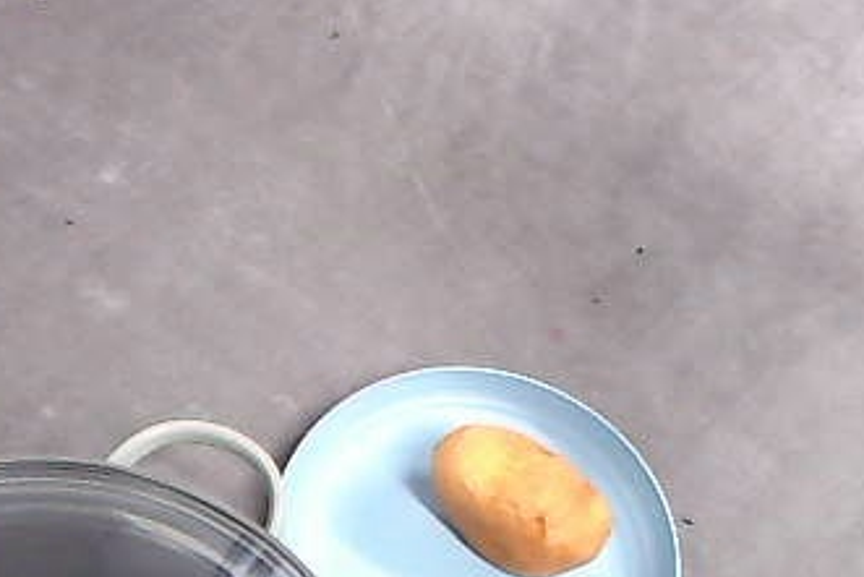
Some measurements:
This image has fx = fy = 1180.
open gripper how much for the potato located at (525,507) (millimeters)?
roughly 61 mm
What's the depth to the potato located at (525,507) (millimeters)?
roughly 555 mm
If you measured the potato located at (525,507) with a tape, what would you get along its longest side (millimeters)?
roughly 88 mm
